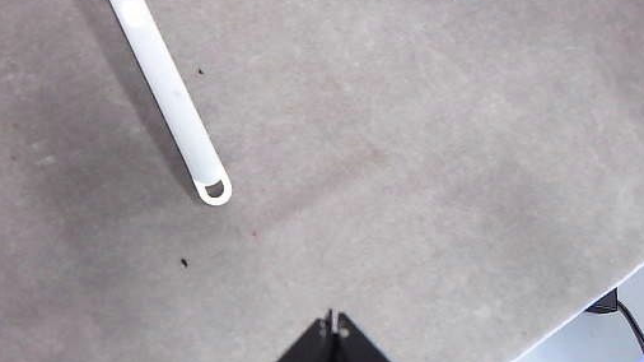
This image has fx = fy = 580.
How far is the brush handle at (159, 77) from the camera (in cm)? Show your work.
Actual size ≈ 1.9 cm
Edge pixels: (148, 83), (177, 70)
Size in the image = √((177 − 148)² + (83 − 70)²) = 32 px
Distance = focal length × actual size ÷ size in the image = 580 × 1.9 ÷ 32 = 34.4 cm
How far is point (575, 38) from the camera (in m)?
0.432
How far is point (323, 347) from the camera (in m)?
0.111
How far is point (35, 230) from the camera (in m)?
0.317
